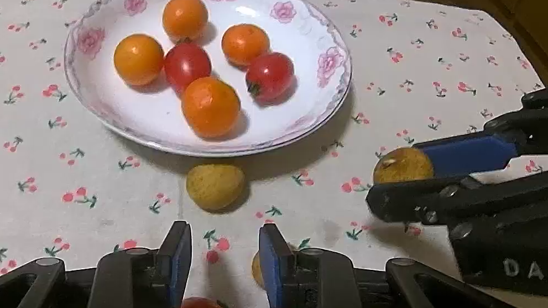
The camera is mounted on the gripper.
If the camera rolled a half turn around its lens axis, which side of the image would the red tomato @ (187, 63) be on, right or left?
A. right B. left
A.
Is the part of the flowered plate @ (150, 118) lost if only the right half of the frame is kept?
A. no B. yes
B.
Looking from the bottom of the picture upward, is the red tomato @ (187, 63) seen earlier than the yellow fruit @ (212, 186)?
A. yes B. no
B.
